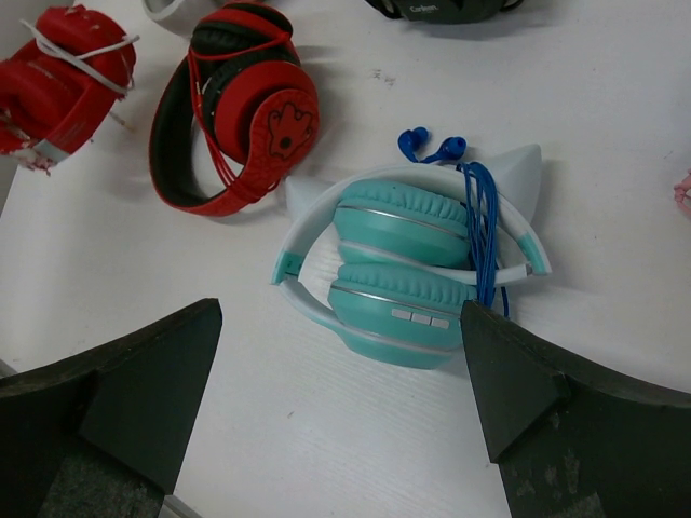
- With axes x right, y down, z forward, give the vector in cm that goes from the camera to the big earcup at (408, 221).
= (2.9, -1.8, 22.7)
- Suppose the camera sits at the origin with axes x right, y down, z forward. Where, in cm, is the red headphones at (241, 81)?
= (-7.8, -12.1, 29.1)
